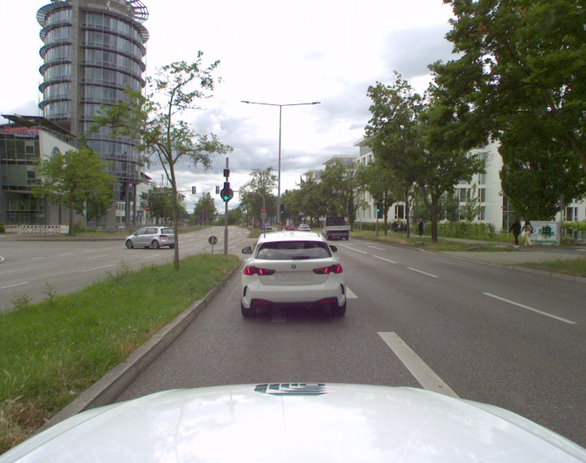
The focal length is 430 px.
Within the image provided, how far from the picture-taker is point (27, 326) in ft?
18.7

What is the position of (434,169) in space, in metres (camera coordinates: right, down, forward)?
(8.95, -3.91, 27.47)

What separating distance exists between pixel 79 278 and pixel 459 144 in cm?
1407

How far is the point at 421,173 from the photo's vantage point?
2817 centimetres

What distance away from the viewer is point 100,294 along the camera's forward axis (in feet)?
27.6

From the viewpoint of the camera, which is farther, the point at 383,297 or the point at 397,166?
the point at 397,166

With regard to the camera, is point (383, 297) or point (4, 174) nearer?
point (383, 297)

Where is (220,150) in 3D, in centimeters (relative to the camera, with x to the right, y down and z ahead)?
(-215, -234, 1262)

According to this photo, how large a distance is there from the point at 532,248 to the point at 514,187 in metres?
6.30

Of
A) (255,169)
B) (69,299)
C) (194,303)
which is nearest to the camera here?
(69,299)

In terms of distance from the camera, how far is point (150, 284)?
974 centimetres

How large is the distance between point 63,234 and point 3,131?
20264 mm

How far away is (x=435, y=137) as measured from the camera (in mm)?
15806

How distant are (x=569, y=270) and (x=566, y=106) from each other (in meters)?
6.02

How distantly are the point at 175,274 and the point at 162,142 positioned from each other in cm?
413

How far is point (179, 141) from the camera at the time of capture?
10717mm

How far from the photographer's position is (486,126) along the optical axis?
15.6m

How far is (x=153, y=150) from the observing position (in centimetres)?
1295

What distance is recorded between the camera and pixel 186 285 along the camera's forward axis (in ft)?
29.5

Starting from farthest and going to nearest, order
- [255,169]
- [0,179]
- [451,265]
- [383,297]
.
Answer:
[255,169]
[0,179]
[451,265]
[383,297]

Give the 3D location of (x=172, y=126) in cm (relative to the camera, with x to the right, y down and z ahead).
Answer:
(-337, -290, 1187)

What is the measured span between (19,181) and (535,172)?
210 ft

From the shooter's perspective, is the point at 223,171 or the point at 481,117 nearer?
the point at 481,117
